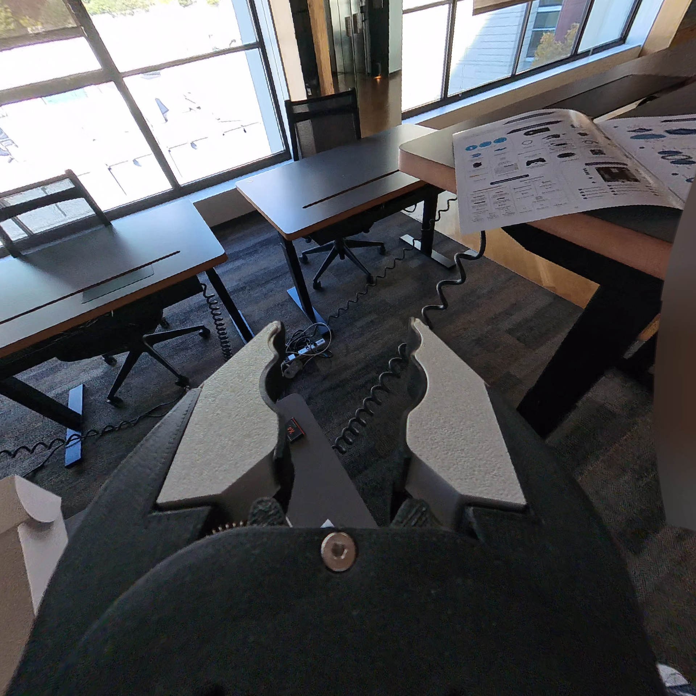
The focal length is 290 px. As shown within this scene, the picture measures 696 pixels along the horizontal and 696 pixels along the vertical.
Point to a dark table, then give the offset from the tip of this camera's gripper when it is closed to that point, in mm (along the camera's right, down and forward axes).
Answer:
(602, 235), offset (250, -96, 134)

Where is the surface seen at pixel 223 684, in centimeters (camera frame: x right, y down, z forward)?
(-1.6, 4.4, 3.8)

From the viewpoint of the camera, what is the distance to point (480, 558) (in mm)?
49

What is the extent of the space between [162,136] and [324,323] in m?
2.343

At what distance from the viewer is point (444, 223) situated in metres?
2.514

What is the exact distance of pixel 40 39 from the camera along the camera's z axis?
1939mm

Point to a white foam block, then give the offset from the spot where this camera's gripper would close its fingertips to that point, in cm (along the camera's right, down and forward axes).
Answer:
(22,534), offset (-44.4, 27.0, 24.6)

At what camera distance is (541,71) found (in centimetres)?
407.1

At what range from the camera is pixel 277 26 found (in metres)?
2.189

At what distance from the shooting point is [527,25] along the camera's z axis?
360.2cm

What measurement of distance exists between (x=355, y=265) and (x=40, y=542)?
2144 millimetres

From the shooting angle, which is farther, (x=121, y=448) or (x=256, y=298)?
(x=256, y=298)

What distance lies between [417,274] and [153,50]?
264.3 cm

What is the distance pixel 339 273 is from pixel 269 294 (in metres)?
0.554

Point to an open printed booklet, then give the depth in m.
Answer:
(546,169), 0.331 m

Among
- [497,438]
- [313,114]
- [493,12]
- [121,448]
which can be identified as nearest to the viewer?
[497,438]

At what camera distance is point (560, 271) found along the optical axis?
1.944 m

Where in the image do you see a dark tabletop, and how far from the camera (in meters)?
[324, 478], 0.615 meters

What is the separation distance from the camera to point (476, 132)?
45.0 cm

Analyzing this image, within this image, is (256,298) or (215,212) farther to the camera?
(215,212)

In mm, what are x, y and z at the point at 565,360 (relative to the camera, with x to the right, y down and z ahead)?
(353, 21, 474)
